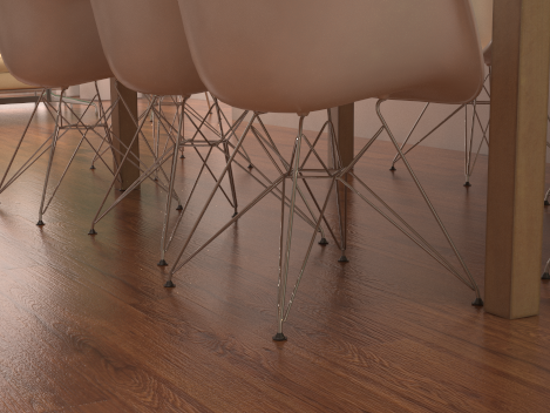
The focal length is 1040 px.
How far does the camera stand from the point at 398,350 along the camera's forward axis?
1.90 metres

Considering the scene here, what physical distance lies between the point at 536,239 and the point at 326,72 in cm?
54

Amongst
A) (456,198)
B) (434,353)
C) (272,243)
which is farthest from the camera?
(456,198)

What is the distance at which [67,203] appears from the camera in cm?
352

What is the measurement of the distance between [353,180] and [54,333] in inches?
83.8

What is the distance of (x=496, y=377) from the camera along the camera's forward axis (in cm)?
176

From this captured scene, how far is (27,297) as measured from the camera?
227cm

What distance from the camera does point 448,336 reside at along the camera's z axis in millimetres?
1988

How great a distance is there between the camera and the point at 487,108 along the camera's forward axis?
15.2ft

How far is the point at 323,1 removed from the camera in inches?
75.2

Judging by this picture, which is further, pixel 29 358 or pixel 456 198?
pixel 456 198

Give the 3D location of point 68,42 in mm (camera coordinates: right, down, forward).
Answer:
(-629, -500, 3123)

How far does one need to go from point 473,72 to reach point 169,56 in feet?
2.72

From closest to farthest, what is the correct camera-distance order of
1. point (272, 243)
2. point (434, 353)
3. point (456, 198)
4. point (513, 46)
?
point (434, 353)
point (513, 46)
point (272, 243)
point (456, 198)

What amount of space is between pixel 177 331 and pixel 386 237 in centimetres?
103

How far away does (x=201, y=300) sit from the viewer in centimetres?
224

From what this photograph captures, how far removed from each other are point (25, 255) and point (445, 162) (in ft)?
7.26

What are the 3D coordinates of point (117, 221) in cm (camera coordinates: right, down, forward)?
(-49, 5, 319)

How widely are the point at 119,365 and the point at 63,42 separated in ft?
5.15

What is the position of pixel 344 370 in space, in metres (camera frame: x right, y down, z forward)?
(0.12, 0.28, 1.79)

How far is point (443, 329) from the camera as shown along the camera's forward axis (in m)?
2.04

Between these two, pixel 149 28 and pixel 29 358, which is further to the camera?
pixel 149 28

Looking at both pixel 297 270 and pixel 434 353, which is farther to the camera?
pixel 297 270
